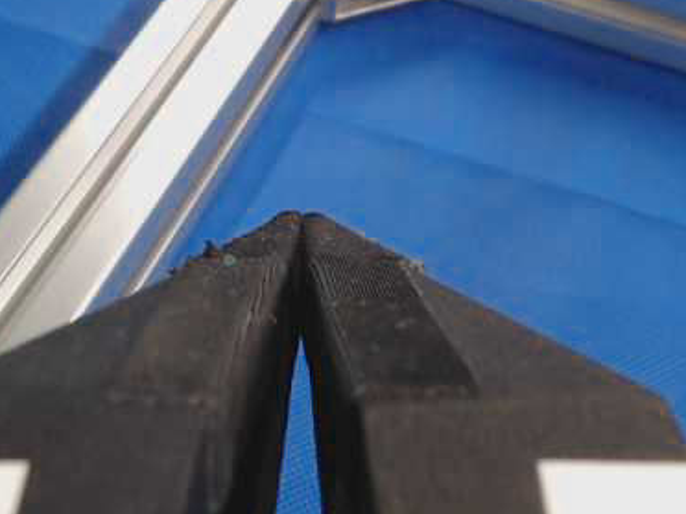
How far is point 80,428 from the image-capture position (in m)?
0.073

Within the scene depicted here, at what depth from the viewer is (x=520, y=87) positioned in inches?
12.42

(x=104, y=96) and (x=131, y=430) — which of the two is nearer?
(x=131, y=430)

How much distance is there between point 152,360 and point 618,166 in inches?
9.17

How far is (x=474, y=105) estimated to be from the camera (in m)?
0.310

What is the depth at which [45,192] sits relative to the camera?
23.8 centimetres

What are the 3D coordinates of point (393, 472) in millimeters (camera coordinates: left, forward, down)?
(-3, 70, 13)

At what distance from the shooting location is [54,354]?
3.40 inches

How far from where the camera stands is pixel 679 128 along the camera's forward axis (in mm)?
312

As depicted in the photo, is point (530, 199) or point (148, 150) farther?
point (530, 199)

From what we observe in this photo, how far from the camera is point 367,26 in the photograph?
326 mm

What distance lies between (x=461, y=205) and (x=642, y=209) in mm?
45

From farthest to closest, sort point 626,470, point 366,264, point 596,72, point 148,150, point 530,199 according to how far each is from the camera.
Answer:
point 596,72 > point 530,199 > point 148,150 > point 366,264 > point 626,470

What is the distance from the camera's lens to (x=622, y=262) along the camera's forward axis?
282 millimetres

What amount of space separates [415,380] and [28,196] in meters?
0.172

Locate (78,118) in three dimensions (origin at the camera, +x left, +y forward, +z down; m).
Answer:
(0.058, 0.254, -0.030)

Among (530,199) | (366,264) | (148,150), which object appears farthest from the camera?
(530,199)

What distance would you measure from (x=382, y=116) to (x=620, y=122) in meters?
0.063

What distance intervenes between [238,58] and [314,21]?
0.052 m

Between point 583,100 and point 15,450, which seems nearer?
point 15,450

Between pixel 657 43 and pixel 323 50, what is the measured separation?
0.090m

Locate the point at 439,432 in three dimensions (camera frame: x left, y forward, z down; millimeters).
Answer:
(-6, 73, 11)

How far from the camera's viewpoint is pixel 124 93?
0.261 meters
